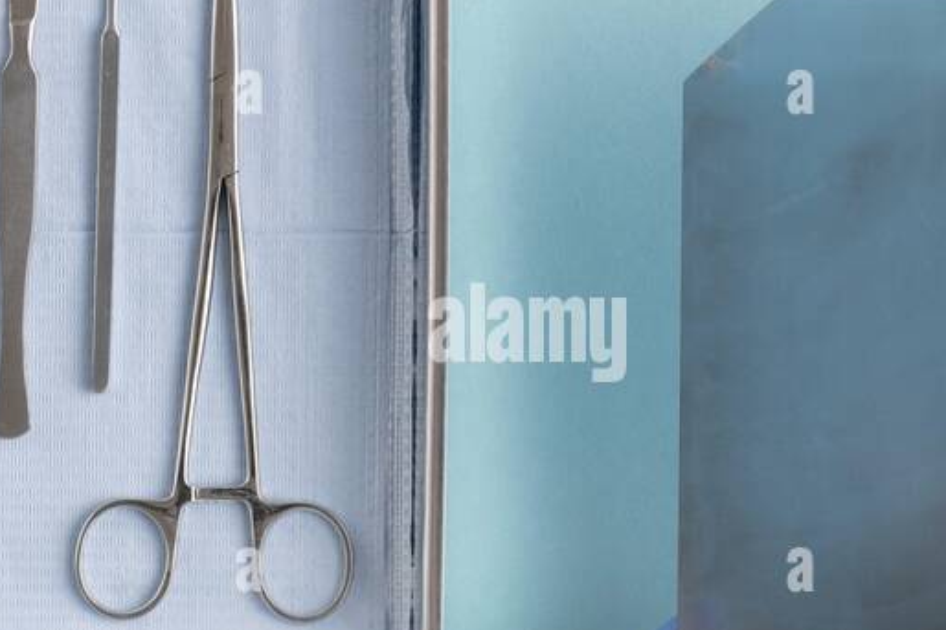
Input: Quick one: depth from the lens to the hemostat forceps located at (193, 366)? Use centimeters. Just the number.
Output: 60.9
